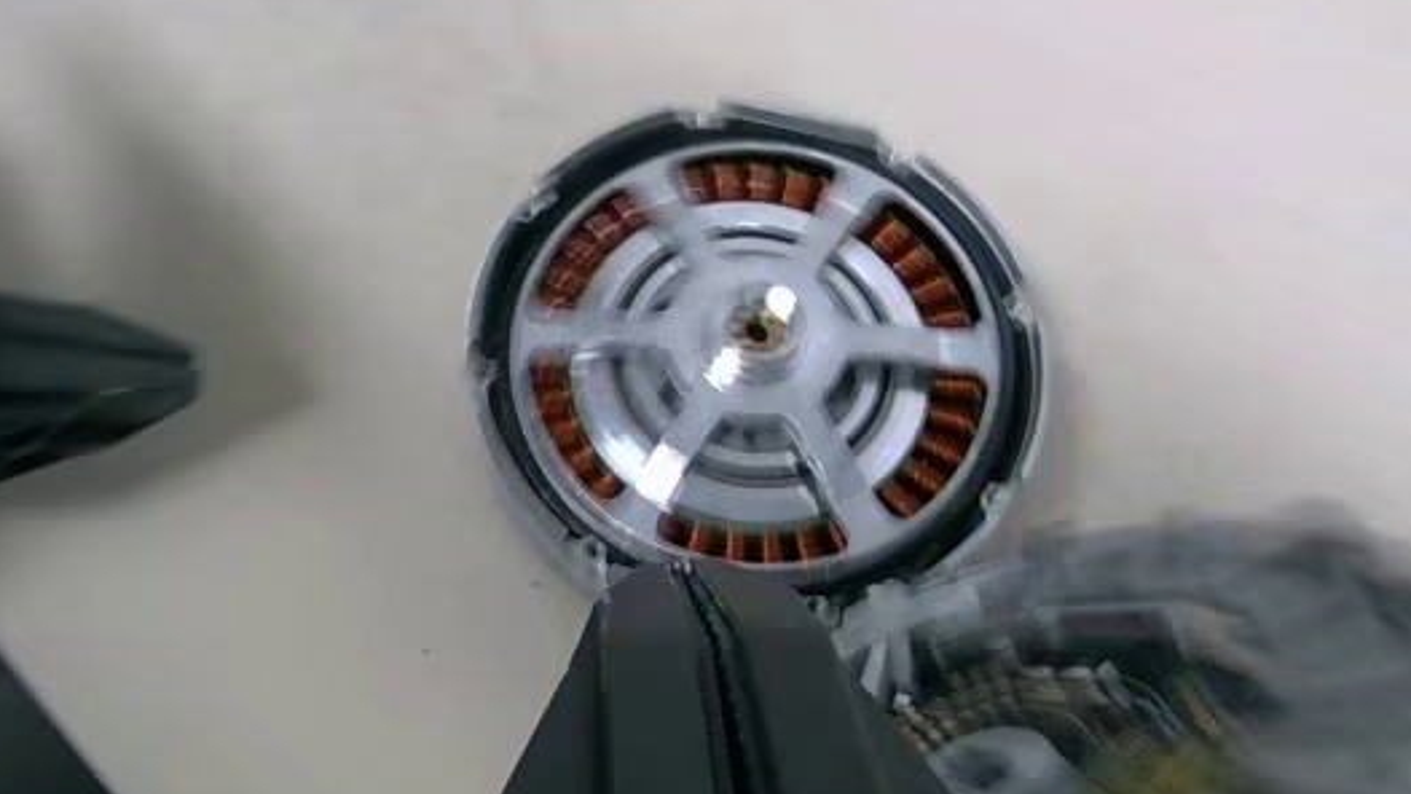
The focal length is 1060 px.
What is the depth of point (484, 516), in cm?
19.0
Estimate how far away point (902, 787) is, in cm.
6.7
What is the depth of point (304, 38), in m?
0.224
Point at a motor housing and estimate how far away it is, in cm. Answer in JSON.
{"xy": [588, 266], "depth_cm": 18.8}
